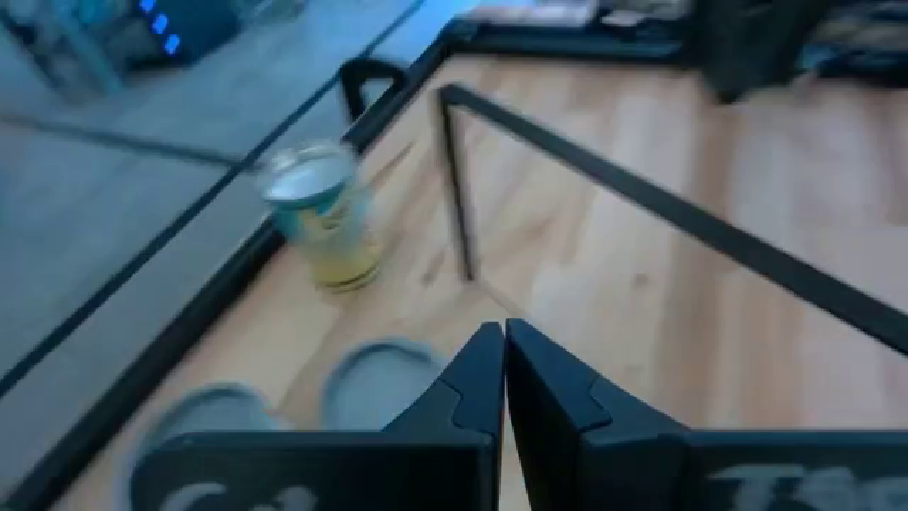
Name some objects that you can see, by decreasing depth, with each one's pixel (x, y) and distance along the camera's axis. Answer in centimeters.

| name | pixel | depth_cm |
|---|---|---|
| black metal frame | [57, 470] | 28.8 |
| gray round lid | [379, 379] | 23.5 |
| gray round lid | [219, 406] | 20.6 |

